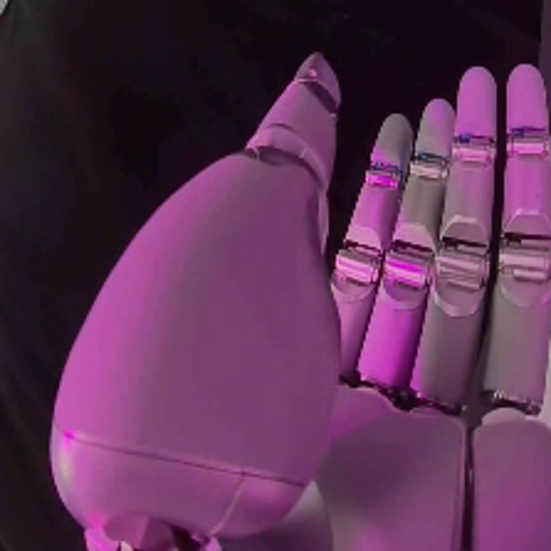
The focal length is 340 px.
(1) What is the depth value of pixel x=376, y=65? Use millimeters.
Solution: 457mm.
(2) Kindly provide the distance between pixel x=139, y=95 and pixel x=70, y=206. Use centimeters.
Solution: ~23.0cm
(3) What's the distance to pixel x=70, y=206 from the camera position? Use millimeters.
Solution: Depth: 605mm.
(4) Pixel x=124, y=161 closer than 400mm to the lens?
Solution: no
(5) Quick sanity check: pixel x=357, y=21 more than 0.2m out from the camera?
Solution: yes
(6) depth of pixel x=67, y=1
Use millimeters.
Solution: Roughly 677mm from the viewpoint.
